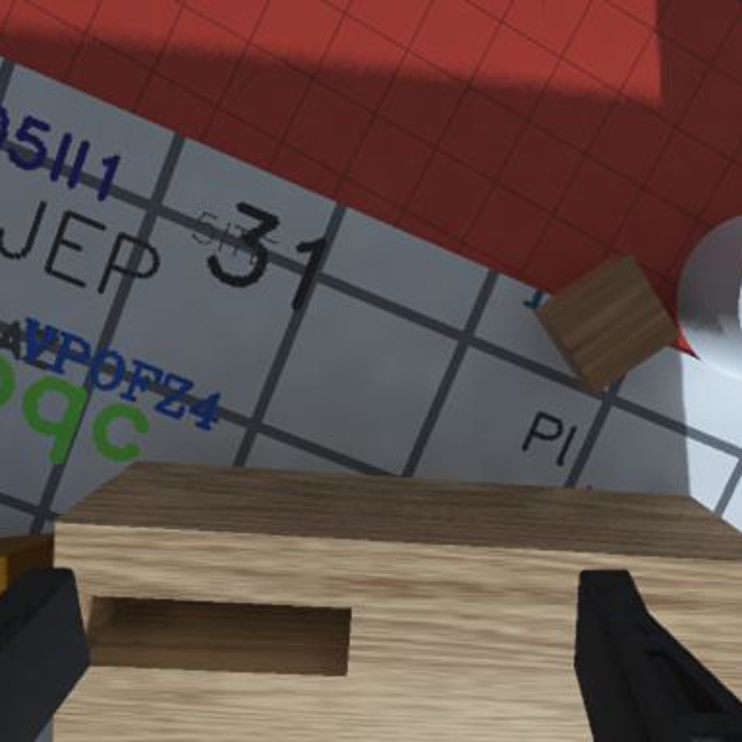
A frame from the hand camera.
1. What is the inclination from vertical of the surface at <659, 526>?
approximately 0 deg
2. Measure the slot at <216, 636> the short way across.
approximately 2 centimeters
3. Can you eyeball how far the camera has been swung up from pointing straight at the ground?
approximately 8 deg
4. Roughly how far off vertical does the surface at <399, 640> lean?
approximately 90 deg
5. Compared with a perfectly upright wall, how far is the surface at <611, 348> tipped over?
approximately 90 deg
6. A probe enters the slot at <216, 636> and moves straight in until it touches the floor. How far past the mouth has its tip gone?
approximately 3 centimeters
